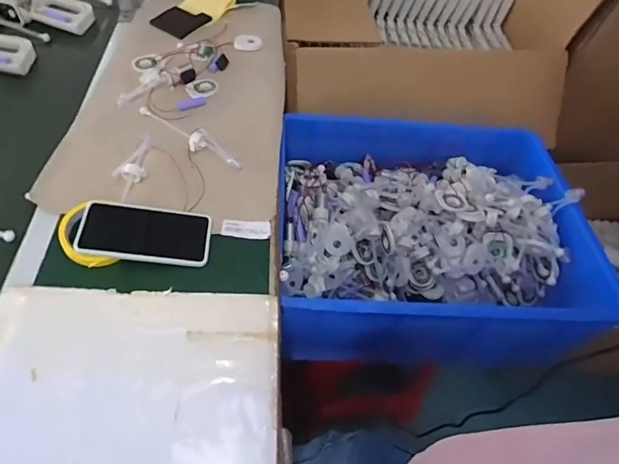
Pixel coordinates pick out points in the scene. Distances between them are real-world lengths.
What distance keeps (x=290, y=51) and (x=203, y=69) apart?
0.693 ft

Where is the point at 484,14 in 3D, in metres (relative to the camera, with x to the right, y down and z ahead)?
(0.520, -0.654, 1.227)

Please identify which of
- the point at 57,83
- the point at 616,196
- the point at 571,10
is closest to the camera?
the point at 57,83

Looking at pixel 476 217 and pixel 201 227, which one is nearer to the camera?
pixel 201 227

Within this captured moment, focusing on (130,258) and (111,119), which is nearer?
(130,258)

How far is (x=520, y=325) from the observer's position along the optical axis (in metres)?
0.610

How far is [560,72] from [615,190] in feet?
1.877

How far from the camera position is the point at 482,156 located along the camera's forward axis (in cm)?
81.6

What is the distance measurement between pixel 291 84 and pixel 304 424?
2.849 ft

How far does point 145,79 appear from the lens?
0.714 m

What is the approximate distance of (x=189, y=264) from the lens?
533mm

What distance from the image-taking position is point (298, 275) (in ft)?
2.366

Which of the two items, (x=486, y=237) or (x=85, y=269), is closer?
(x=85, y=269)

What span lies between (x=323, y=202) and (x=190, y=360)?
34.6cm

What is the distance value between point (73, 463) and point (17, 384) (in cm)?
10.6

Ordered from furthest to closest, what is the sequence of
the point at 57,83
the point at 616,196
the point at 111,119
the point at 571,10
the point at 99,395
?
the point at 616,196
the point at 571,10
the point at 57,83
the point at 111,119
the point at 99,395

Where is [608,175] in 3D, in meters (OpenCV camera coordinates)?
(0.884, -0.173, 1.276)

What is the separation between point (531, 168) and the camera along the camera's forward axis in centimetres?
78.4

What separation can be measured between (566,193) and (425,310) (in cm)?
34.5

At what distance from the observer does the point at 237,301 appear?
20.58 inches

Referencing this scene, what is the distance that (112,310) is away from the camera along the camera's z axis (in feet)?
1.601

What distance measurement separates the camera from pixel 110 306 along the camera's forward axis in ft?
1.609

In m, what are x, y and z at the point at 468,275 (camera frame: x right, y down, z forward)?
(0.277, 0.074, 0.747)
